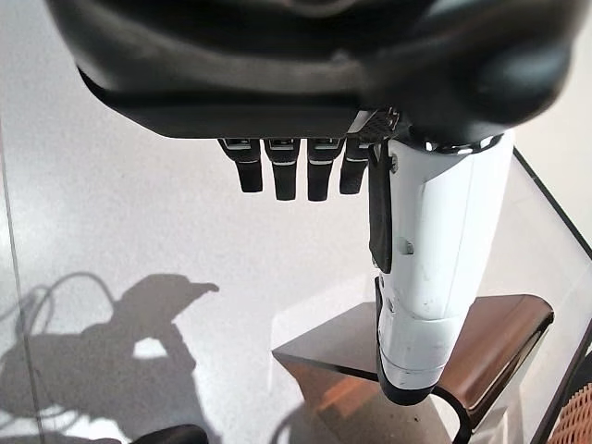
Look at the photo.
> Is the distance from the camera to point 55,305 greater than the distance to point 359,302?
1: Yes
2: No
2
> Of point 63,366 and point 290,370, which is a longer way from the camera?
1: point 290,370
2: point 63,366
1
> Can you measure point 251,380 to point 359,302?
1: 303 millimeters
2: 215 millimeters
1
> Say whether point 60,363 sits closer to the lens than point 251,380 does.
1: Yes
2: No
1
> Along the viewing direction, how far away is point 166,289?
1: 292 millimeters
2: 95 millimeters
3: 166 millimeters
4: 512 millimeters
4
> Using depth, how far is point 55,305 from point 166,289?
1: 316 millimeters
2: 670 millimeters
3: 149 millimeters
3
